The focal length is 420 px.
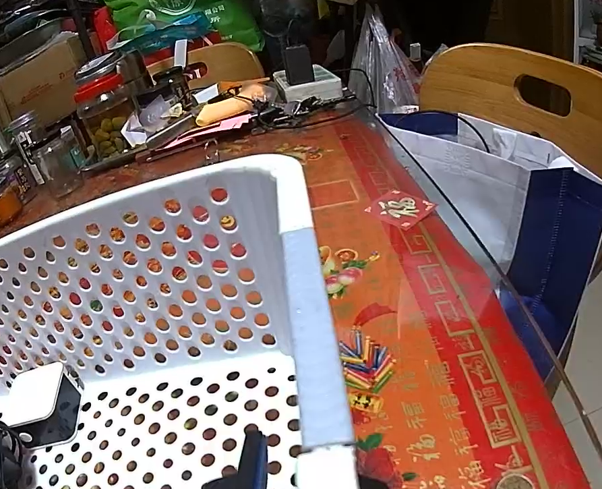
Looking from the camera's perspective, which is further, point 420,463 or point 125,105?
point 125,105

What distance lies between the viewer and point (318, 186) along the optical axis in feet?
1.420

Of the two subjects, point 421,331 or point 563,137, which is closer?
point 421,331

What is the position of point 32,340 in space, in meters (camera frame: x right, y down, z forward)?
(-0.175, 0.054, 0.225)

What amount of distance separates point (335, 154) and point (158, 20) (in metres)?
0.826

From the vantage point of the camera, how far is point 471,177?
1.565 ft

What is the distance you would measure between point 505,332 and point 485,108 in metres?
0.473

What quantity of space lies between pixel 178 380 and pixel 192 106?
554 millimetres

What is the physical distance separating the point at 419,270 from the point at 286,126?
1.238ft

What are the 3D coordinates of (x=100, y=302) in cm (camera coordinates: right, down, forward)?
(-11.5, 2.9, 21.7)

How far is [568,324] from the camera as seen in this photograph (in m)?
0.467

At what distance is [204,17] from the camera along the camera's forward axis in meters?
0.985

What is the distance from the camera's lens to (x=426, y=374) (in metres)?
0.224

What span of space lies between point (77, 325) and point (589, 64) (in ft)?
7.155

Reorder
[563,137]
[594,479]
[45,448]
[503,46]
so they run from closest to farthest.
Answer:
[594,479]
[45,448]
[563,137]
[503,46]

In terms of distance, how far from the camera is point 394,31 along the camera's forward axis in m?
0.808

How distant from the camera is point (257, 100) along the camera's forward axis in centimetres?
64.3

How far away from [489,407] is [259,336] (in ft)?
0.450

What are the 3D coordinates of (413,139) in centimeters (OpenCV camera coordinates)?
(14.2, -13.8, 51.1)

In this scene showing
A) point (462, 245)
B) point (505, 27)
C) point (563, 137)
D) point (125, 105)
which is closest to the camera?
point (462, 245)

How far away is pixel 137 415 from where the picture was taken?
0.714ft

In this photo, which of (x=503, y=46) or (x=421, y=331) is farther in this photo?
(x=503, y=46)

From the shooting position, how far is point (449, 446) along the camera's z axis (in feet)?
0.604
